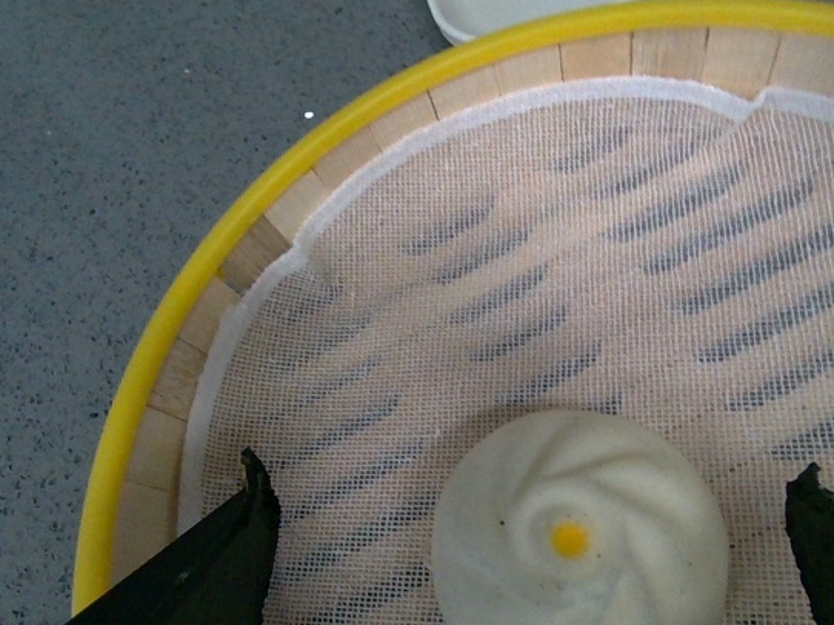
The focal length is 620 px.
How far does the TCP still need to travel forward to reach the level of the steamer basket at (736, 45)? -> 83 millimeters
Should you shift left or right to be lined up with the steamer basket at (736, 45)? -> Right
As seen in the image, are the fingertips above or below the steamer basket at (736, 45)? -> Below
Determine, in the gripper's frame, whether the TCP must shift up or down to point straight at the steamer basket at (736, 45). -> Up
